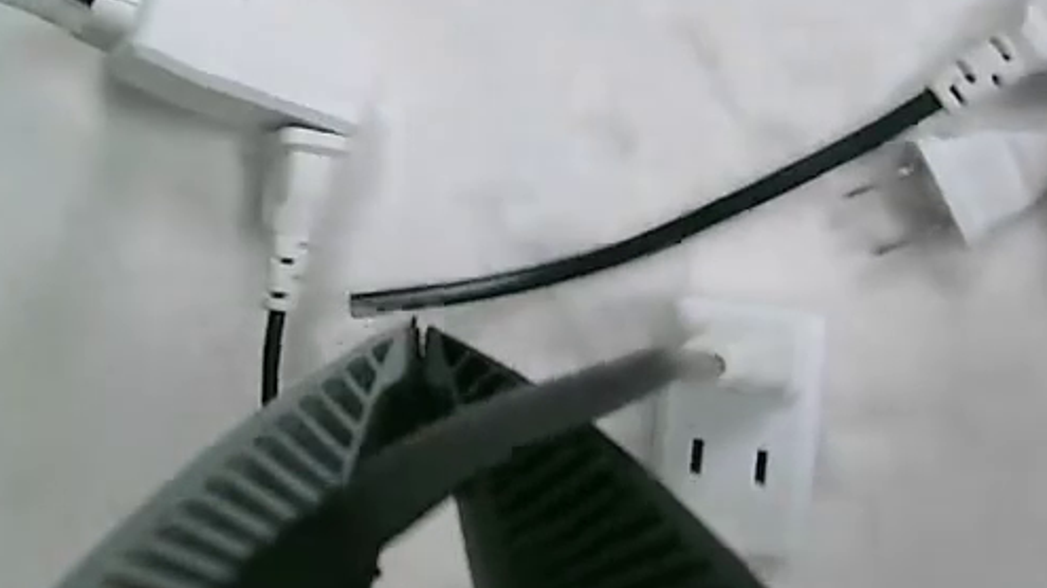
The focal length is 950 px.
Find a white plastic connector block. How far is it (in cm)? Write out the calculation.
Location: (735, 451)
Edge pixels: (655, 417), (817, 439)
Size in pixels = √((817 - 655)² + (439 - 417)²) = 163 px
Physical size ≈ 3.3 cm
Depth = focal length · physical size / size in pixels = 950 · 3.3 / 163 = 19.2 cm
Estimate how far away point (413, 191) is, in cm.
22.0
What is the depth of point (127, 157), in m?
0.237
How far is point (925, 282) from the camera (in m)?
0.194
